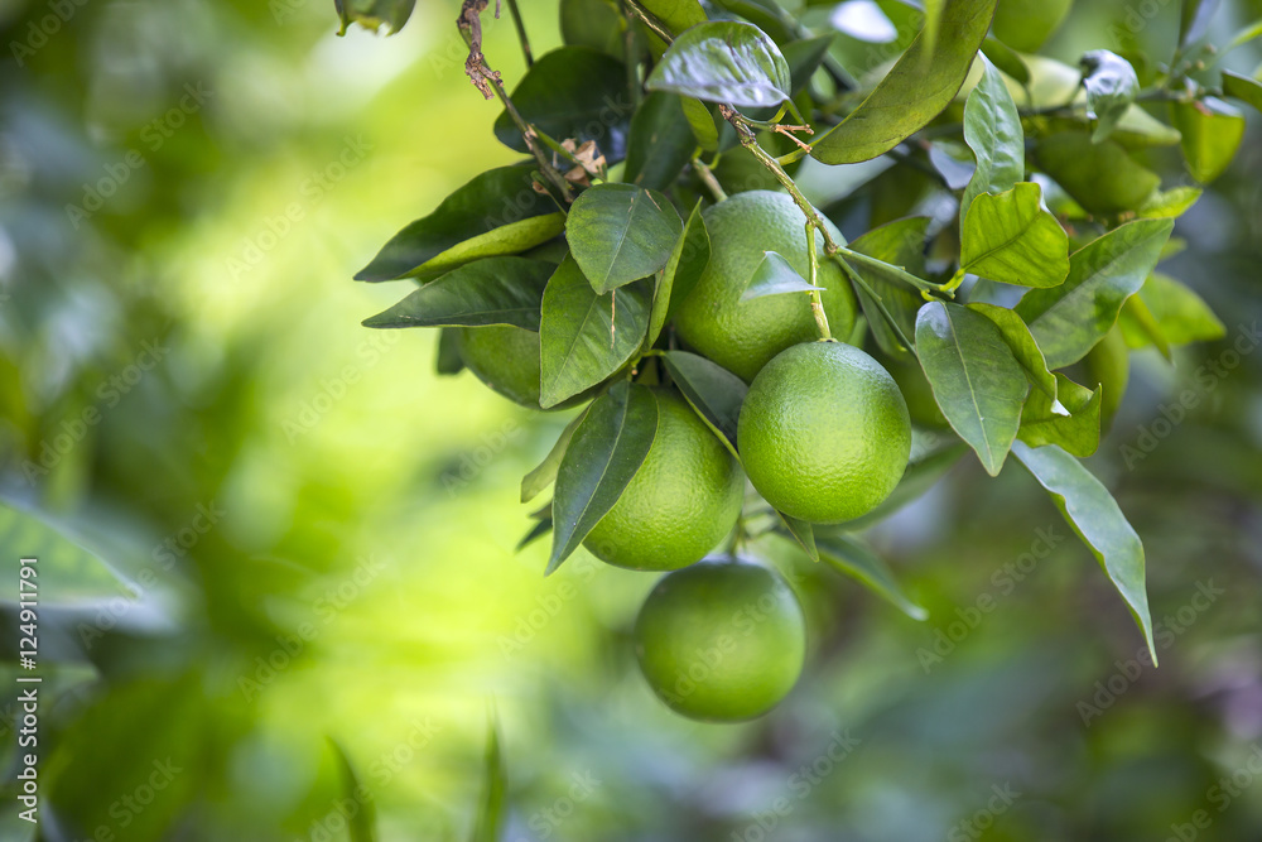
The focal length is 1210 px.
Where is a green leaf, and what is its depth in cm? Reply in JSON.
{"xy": [1093, 523], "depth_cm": 41.7}
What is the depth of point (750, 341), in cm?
42.8
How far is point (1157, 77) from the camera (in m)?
0.564
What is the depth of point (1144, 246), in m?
0.422
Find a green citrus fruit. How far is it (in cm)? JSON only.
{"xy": [731, 279], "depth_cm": 42.3}
